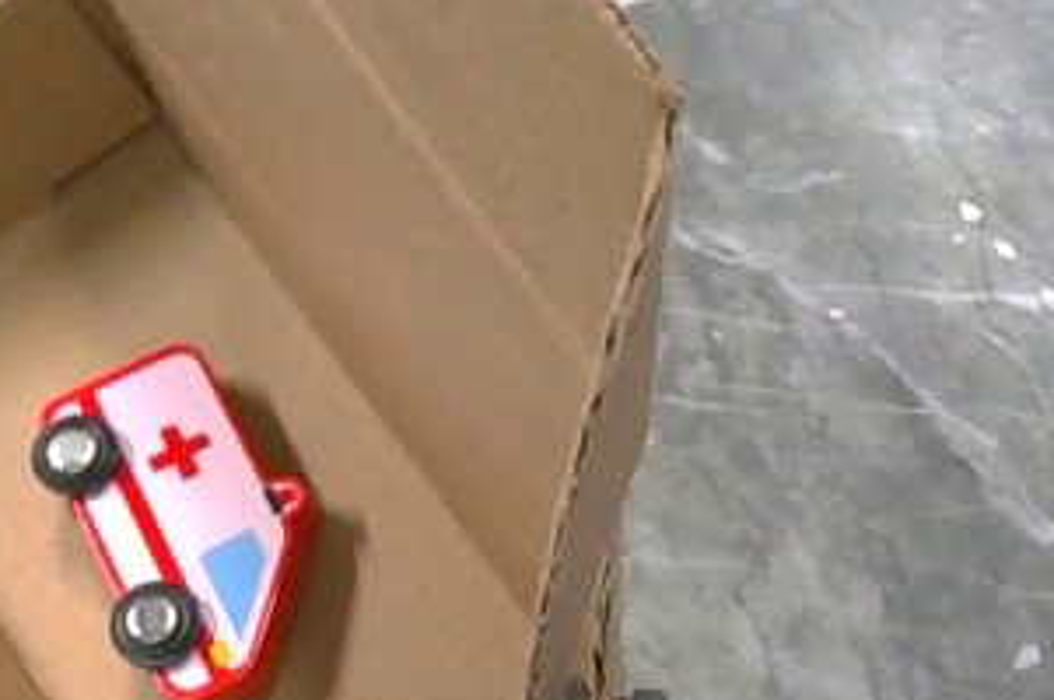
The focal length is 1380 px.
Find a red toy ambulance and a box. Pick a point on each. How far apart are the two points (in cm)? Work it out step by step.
Red toy ambulance: pixel (201, 537), depth ≈ 26.1 cm
Box: pixel (334, 134), depth ≈ 19.0 cm
Gap across the image ≈ 6.9 cm
Depth gap = 26.1 − 19.0 = 7.1 cm
Total distance = √(gap across the image² + depth gap²) = √(6.9² + 7.1²) = 9.9 cm
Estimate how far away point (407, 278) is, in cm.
19.9
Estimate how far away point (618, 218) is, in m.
0.121
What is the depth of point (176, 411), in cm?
26.8
